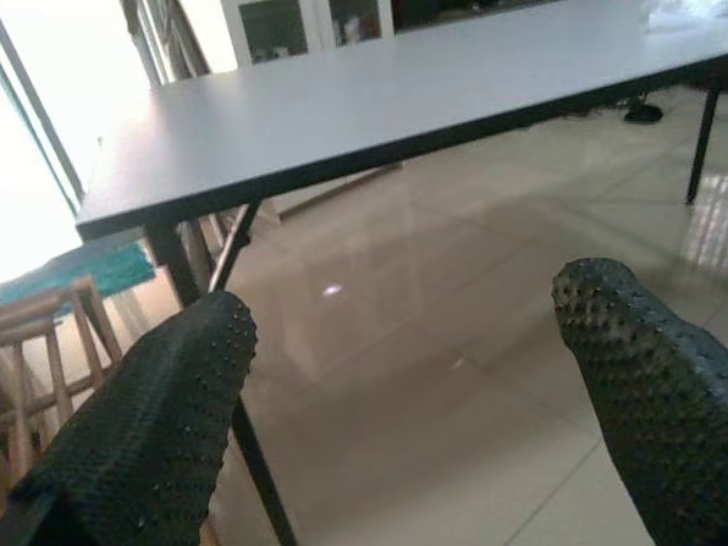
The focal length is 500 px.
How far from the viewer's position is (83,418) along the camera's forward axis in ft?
0.203

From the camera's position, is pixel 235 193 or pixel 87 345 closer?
pixel 235 193

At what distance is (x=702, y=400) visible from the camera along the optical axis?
0.206 ft

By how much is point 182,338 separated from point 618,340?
0.069 metres

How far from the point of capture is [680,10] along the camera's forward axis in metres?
0.746

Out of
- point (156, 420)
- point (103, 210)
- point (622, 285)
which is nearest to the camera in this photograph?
point (156, 420)

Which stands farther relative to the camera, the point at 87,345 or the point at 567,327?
the point at 87,345

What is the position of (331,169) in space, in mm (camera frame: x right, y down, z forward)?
(-32, -101, 486)

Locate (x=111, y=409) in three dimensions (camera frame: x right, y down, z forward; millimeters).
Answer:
(-32, 17, 63)

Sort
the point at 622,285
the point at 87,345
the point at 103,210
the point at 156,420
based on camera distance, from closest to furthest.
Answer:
the point at 156,420 < the point at 622,285 < the point at 103,210 < the point at 87,345

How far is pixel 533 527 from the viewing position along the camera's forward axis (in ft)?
2.562

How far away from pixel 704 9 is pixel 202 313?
0.933 m

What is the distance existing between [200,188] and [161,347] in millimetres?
414

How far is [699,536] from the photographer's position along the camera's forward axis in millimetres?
60

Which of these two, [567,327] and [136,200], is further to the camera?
[136,200]

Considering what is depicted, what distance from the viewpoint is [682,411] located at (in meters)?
0.065

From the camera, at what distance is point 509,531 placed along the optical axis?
2.562ft

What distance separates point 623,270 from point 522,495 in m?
0.844

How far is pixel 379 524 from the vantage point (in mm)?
813

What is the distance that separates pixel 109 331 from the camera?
77.9 centimetres

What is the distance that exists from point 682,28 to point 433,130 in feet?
1.599

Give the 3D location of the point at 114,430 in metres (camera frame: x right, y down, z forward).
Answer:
(-0.030, 0.019, 0.060)
